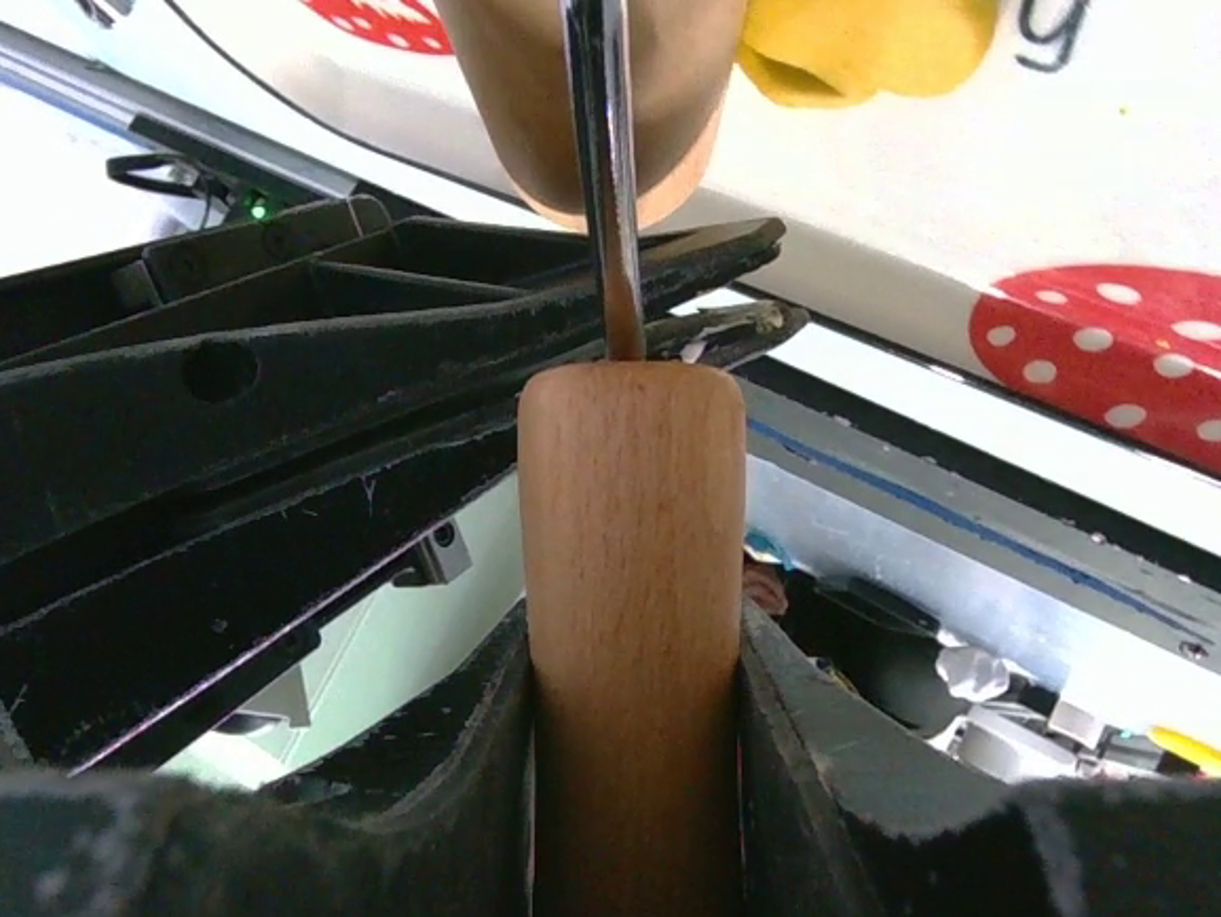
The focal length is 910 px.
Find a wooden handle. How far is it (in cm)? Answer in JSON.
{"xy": [630, 425], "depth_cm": 10.5}
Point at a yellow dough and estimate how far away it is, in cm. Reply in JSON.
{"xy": [841, 41], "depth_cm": 13.8}
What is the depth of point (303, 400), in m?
0.12
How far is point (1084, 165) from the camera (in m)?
0.15
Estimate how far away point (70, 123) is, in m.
0.58
